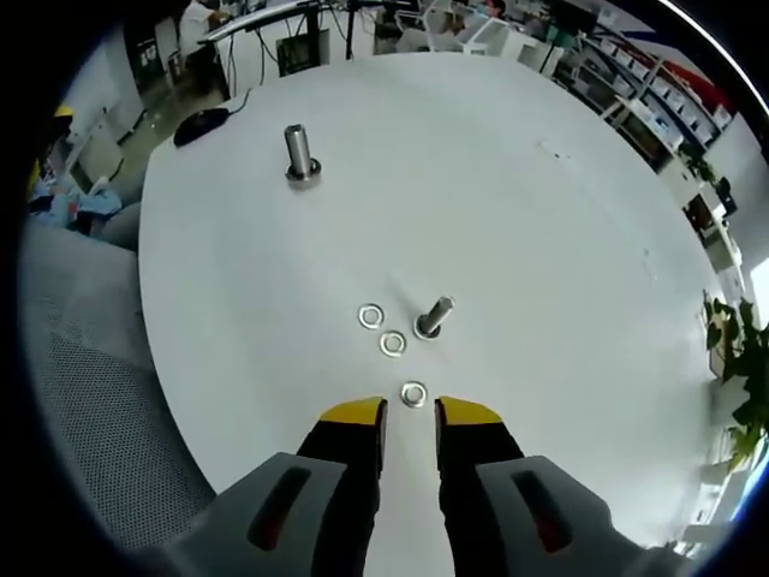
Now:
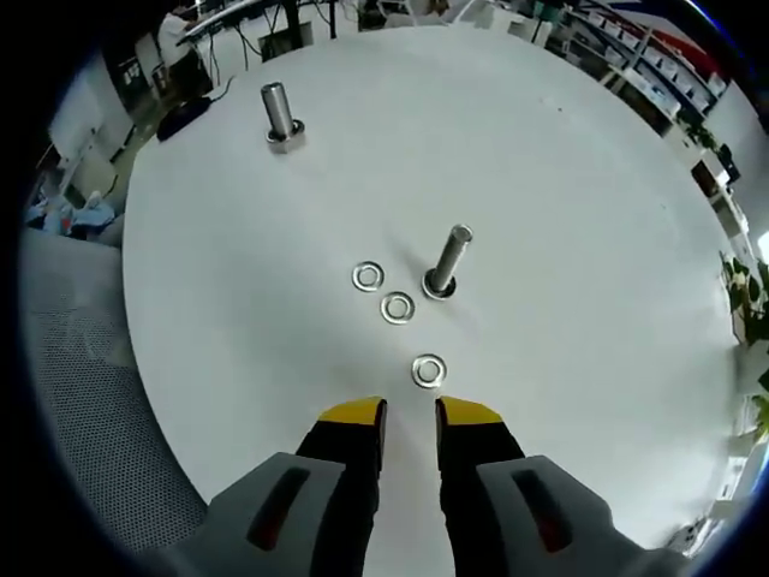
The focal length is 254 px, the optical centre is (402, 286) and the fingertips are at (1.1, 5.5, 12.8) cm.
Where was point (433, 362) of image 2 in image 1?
[418, 388]
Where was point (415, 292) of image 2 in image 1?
[408, 332]
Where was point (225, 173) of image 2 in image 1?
[243, 199]
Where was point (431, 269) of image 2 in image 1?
[423, 315]
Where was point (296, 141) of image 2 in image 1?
[312, 180]
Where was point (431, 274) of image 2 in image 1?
[422, 320]
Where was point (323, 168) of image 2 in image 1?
[336, 211]
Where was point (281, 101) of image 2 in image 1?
[302, 144]
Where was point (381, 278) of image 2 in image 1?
[382, 318]
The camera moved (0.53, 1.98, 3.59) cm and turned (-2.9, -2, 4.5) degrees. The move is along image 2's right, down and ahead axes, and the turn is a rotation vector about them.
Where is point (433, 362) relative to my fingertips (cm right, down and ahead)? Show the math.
In image 1: (418, 388)
Lens distortion: too large to triangulate
Estimated depth: about 13.6 cm
Right of the camera = (x - centre x) * depth / focal length = (433 - 402) * 13.6 / 254 = 1.7 cm
Down from the camera = (y - centre y) * depth / focal length = (362 - 286) * 13.6 / 254 = 4.1 cm
From the fingertips = (right, down, depth) - fingertips = (1.7, 4.1, 13.6) - (1.1, 5.5, 12.8) = (0.6, -1.4, 0.8) cm
Between the fingers? maybe
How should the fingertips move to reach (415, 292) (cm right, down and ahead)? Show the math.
In image 1: (408, 332)
Lens distortion: small
Corrected for the turn = (408, 332) rotated by (2.9, 2, -4.5) degrees = (420, 318)
Shift in y = 318 - 292 = 26 px
Pixels from centre = 318 - 286 = 32 px
Depth = (focal length * move down - pixels from centre * move ahead) / shift = (254 * 1.98 - 32 * 3.59) / 26 = (502.92 - 114.88) / 26 = 388.04 / 26 = 14.9 cm
Right of the camera = (x - centre x) * depth / focal length = (415 - 402) * 14.9 / 254 = 0.8 cm
Down from the camera = (y - centre y) * depth / focal length = (292 - 286) * 14.9 / 254 = 0.4 cm
From the fingertips = (right, down, depth) - fingertips = (0.8, 0.4, 14.9) - (1.1, 5.5, 12.8) = (-0.3, -5.1, 2.1) cm
Between the fingers? no
